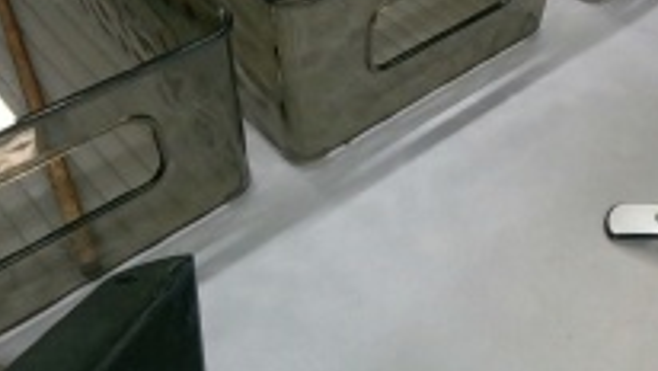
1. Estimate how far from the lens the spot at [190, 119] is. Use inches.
Somewhere near 9.0 in.
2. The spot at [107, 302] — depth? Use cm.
Close to 8.5 cm.
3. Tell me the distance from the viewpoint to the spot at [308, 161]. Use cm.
I'd estimate 28.3 cm.
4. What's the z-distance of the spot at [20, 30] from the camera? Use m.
0.338 m or so.
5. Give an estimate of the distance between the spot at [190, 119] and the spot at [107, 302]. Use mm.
About 149 mm apart.
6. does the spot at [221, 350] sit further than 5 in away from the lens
yes
